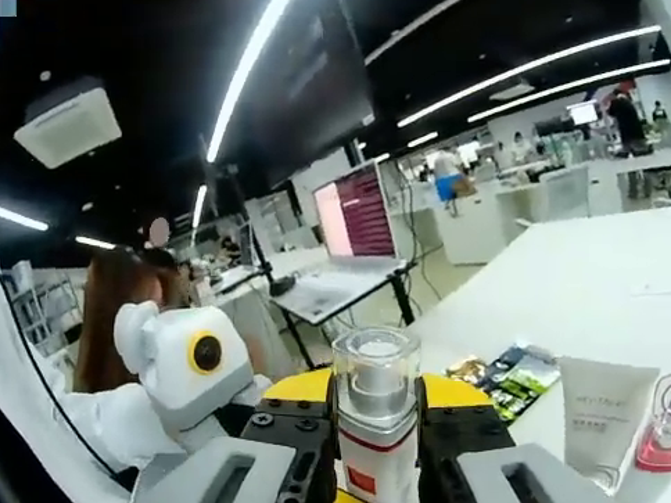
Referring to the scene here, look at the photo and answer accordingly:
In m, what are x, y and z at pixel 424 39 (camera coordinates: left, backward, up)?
(-0.979, -2.752, 2.589)

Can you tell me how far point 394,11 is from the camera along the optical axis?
2106mm

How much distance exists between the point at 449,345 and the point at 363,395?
462mm

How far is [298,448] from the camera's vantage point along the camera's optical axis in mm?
60

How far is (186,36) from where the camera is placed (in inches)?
61.85

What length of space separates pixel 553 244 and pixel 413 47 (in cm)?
339.1

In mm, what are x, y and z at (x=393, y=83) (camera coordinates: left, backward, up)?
(-792, -3858, 2549)

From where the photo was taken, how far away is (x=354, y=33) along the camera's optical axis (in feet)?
1.441

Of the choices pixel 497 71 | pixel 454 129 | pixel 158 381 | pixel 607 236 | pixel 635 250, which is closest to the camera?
pixel 158 381

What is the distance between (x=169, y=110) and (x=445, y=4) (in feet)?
9.608

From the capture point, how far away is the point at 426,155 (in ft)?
15.424

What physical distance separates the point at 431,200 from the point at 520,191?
1125 mm

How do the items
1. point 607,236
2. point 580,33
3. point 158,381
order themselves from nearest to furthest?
point 158,381 < point 607,236 < point 580,33

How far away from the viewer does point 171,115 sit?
2514 millimetres

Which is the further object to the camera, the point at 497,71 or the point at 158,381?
the point at 497,71

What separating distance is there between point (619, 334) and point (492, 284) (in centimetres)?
39.4

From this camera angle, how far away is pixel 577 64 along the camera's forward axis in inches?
110.62

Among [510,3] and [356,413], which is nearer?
[356,413]

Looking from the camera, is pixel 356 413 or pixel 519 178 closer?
pixel 356 413

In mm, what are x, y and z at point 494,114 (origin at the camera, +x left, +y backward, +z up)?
(-2919, -4494, 2619)

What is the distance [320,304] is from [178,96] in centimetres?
274.8

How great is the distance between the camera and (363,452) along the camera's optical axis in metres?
0.096

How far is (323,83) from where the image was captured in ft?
1.804
